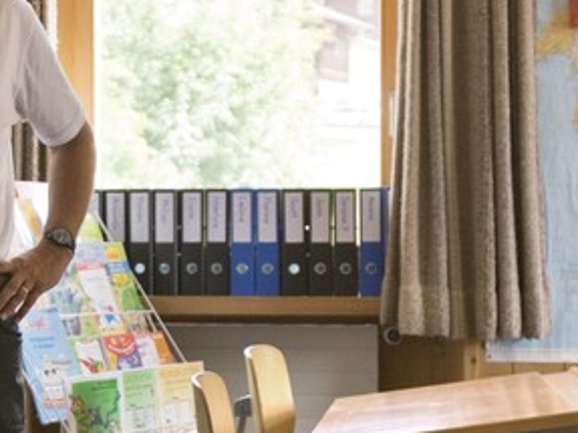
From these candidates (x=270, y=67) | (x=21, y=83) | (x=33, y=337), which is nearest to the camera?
(x=21, y=83)

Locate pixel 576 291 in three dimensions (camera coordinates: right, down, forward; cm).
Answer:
(88, 23, 511)

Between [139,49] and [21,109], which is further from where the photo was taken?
[139,49]

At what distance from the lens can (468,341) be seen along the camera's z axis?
5038mm

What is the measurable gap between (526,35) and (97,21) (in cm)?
140

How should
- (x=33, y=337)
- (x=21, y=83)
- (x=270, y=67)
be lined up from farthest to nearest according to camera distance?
(x=270, y=67) > (x=33, y=337) > (x=21, y=83)

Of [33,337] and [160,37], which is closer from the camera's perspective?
[33,337]

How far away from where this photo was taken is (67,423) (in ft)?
14.1

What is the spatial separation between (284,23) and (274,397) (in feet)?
5.31

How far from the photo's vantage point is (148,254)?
5079 millimetres

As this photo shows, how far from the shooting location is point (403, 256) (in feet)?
16.1

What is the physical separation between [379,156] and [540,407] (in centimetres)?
268

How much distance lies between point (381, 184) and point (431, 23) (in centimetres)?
61

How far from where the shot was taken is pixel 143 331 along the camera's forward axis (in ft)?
15.7

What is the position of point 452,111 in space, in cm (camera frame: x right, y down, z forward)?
(49, -31, 497)

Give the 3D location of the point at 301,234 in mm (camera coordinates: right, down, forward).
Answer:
(36, 56, 5072)

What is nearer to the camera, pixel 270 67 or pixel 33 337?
pixel 33 337

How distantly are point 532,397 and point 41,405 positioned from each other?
5.62 ft

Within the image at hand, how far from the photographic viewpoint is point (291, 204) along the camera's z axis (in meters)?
5.08

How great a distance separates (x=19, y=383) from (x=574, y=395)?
3.21 feet

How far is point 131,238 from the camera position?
5084 millimetres

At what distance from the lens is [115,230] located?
5.08 meters

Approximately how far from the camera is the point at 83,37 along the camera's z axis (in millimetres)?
5352
